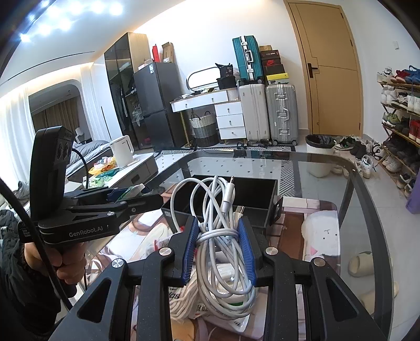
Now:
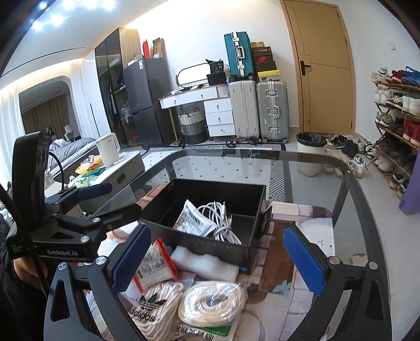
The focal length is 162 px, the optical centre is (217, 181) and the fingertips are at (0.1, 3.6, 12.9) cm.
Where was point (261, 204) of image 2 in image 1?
[273, 197]
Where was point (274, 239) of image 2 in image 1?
[285, 228]
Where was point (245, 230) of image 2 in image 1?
[258, 220]
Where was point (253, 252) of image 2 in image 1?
[267, 239]
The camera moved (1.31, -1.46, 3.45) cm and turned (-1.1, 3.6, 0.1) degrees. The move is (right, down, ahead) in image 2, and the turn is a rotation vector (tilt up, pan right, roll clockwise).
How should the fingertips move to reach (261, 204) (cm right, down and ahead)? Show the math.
Same point in image 1: (273, 197)
Lens distortion: too large to triangulate
Depth ≈ 20.8 cm
Right of the camera ≈ 5.8 cm
Down from the camera ≈ 3.0 cm
Offset = (right, down, depth) − fingertips = (5.8, 3.0, 20.8) − (0.1, 3.6, 12.9) = (5.7, -0.6, 7.9) cm
Would the fingertips close on that exact spot? no
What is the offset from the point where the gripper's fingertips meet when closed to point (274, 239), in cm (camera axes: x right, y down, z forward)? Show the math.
Same point in image 1: (285, 228)
Lens distortion: small
With the camera's turn undone = (285, 228) rotated by (1.1, -3.6, -0.1) degrees = (273, 223)
Parallax in y = 223 − 239 = -16 px
Pixels from centre = 223 − 181 = 42 px
Depth = (focal length × move down − pixels from centre × move ahead) / parallax = (162 × (-1.46) − 42 × 3.45) / (-16) = (-236.52 − 144.9) / (-16) = -381.42 / (-16) = 23.8 cm
Right of the camera ≈ 9.2 cm
Down from the camera ≈ 9.5 cm
Offset = (right, down, depth) − fingertips = (9.2, 9.5, 23.8) − (0.1, 3.6, 12.9) = (9.1, 5.9, 10.9) cm
Would the fingertips close on that exact spot? no
